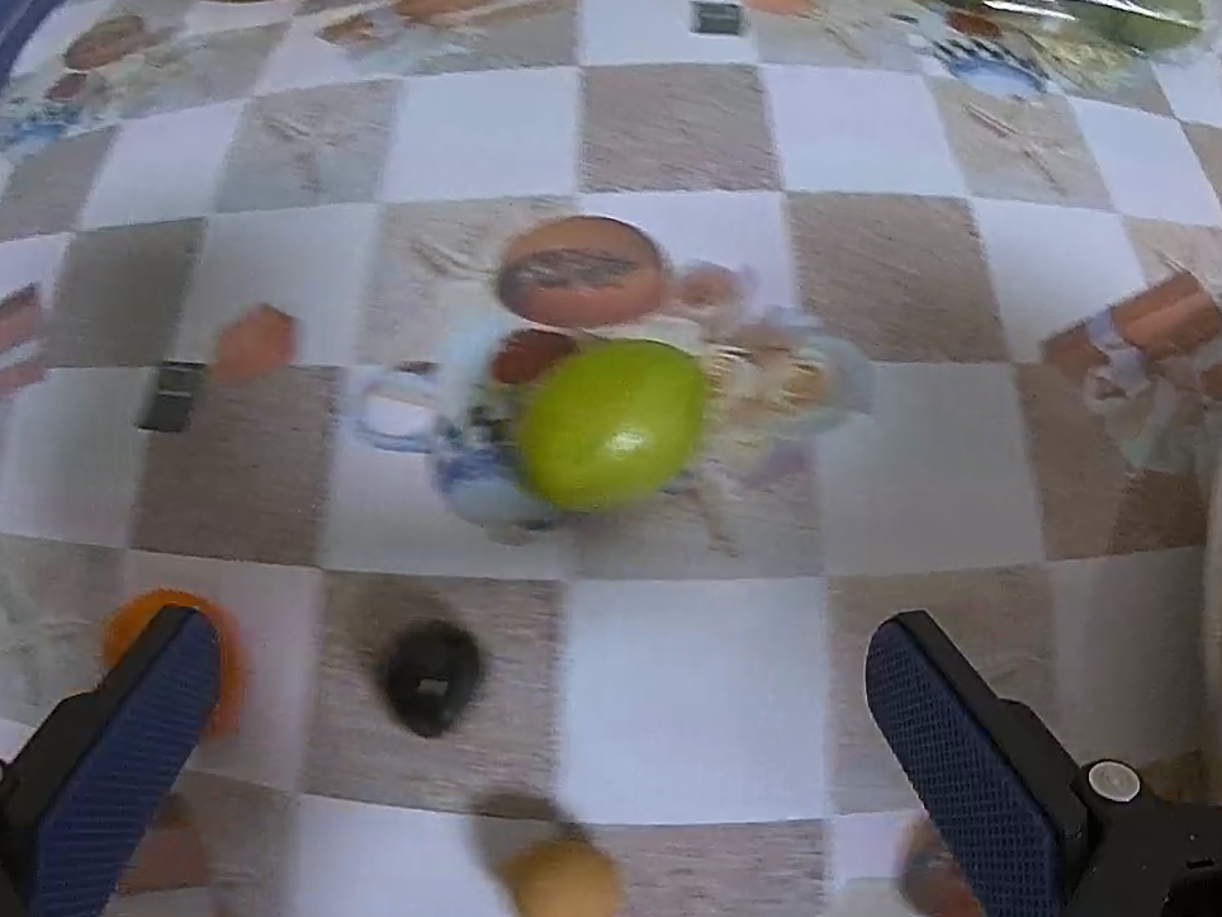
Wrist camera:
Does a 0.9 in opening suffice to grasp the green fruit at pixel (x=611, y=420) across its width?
no
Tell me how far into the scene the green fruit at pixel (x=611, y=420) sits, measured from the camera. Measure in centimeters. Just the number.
17
